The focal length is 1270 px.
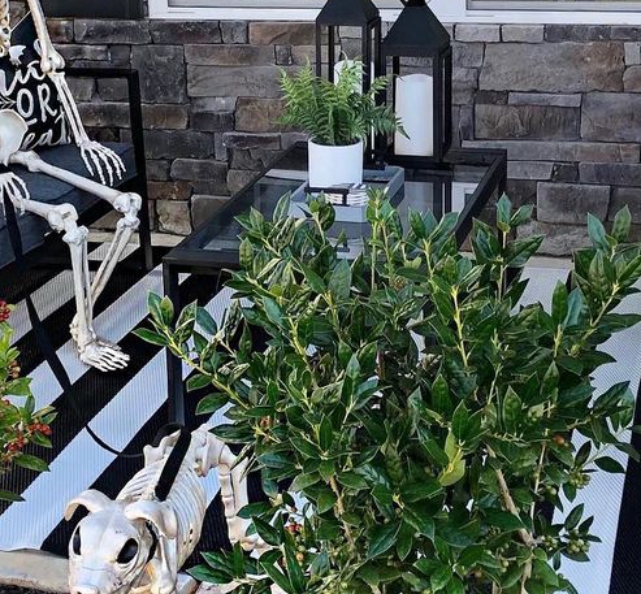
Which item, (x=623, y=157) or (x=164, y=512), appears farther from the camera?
(x=623, y=157)

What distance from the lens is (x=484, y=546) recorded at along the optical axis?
1469 mm

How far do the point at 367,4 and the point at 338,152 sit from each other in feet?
1.41

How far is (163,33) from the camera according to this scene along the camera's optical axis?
175 inches

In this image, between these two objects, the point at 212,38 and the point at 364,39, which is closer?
the point at 364,39

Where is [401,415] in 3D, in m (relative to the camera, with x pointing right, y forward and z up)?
(0.10, 1.52, -0.14)

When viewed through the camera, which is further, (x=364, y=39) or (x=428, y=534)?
(x=364, y=39)

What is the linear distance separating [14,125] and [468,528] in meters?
2.51

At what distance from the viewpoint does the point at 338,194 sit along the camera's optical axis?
313 cm

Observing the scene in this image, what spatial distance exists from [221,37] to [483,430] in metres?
3.21

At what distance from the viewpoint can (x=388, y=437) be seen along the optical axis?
4.84 feet

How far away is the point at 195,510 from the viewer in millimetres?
1946

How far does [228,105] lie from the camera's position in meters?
4.49

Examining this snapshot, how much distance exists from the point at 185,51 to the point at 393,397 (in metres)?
3.12

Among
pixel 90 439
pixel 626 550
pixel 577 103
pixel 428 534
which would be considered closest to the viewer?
pixel 428 534

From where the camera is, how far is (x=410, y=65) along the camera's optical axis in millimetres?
4347

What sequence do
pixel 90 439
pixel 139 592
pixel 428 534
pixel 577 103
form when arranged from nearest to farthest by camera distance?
pixel 428 534
pixel 139 592
pixel 90 439
pixel 577 103

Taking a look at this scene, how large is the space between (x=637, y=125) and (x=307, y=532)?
2.93 m

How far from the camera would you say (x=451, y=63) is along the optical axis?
3873 millimetres

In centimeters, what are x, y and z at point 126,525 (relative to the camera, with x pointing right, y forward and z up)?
(-26, 180, -31)

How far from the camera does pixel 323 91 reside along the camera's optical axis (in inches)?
119

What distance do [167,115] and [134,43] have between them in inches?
11.0

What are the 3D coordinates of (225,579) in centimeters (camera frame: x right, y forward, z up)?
(-11, 156, -33)
